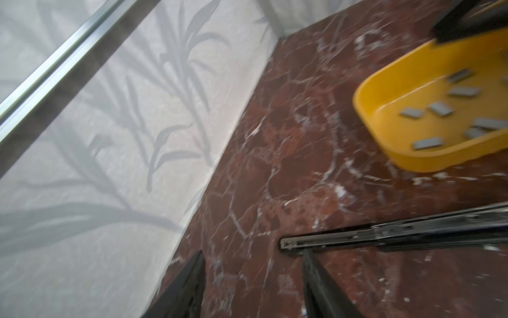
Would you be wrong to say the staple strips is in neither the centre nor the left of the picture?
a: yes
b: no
b
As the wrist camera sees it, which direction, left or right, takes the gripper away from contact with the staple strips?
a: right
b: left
b
